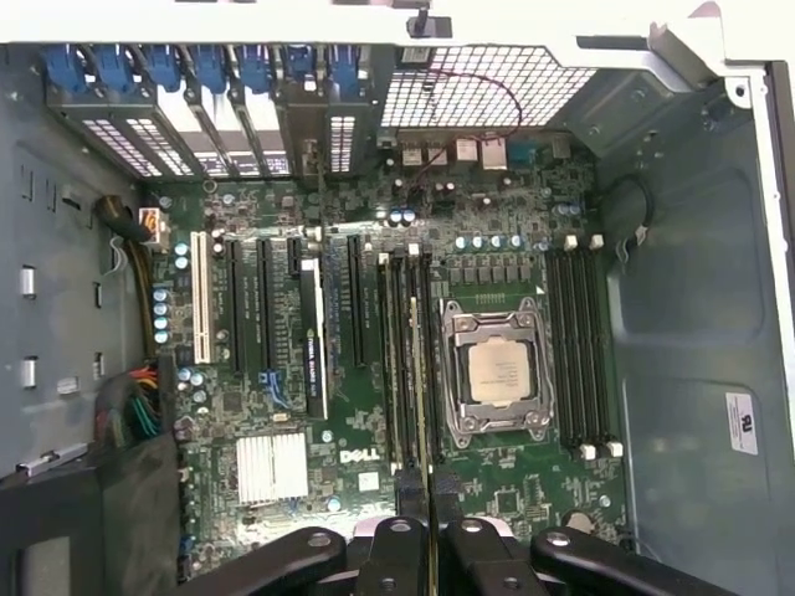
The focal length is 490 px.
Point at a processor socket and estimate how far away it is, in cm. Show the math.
Position in the image: (498, 385)
Edge pixels: (494, 313), (500, 431)
Apparent span = √((500 − 494)² + (431 − 313)²) = 118 px
Actual span ≈ 8.3 cm
Depth = focal length × actual span / apparent span = 490 × 8.3 / 118 = 34.5 cm
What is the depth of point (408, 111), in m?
0.295
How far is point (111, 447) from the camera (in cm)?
24.8
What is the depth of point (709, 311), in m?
0.272
